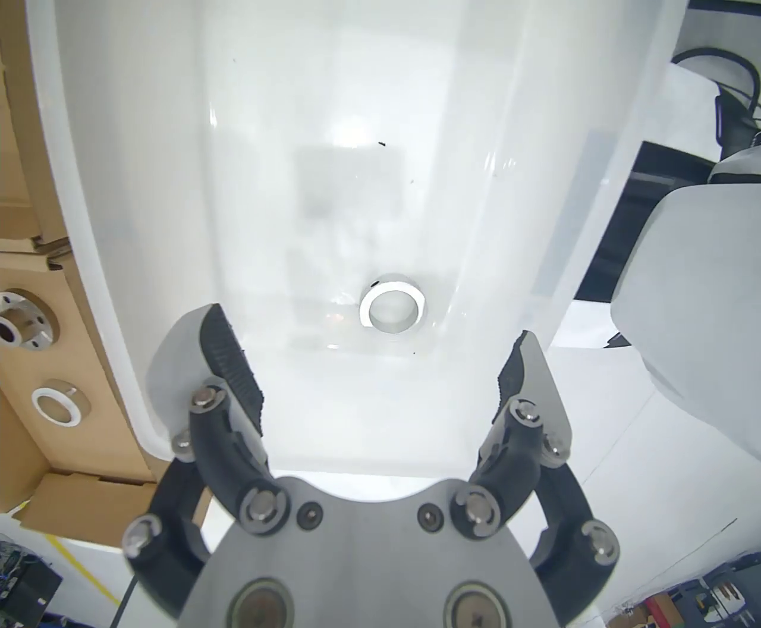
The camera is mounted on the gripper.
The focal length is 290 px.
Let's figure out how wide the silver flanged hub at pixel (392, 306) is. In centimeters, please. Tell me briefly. Somewhere near 4.6 centimetres.
